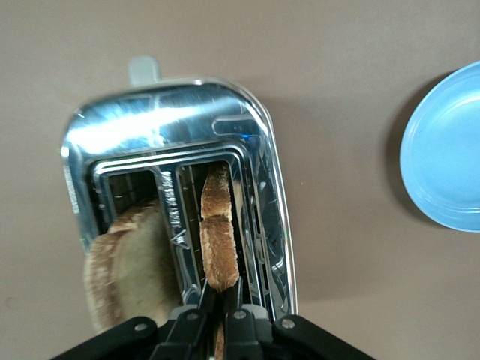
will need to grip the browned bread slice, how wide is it ~1.8 centimetres.
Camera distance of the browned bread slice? ~15.4 centimetres.
